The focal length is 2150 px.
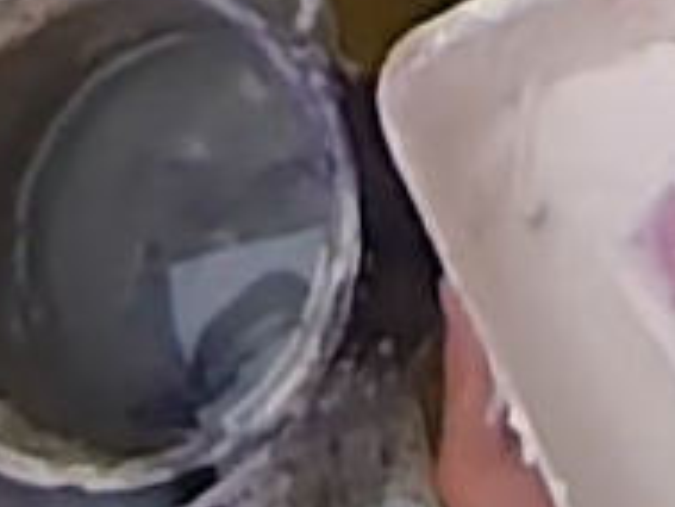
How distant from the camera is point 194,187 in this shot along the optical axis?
939 millimetres

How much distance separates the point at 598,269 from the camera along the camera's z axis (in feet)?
2.178

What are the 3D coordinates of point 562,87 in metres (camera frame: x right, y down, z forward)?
(0.071, -0.053, 0.680)

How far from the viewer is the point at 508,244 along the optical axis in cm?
67.0

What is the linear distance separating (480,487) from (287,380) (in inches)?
4.47

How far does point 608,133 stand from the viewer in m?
0.675

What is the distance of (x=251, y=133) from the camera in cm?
94.7

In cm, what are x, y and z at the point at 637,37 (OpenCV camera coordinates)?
(9.6, -7.0, 68.5)

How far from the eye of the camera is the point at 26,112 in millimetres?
870

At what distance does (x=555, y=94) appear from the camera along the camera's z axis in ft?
2.230

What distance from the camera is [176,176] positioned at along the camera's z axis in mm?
938

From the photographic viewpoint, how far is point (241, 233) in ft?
3.075

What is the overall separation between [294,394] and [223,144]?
23.0cm

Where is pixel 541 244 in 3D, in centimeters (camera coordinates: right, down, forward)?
(6.4, -0.3, 67.3)
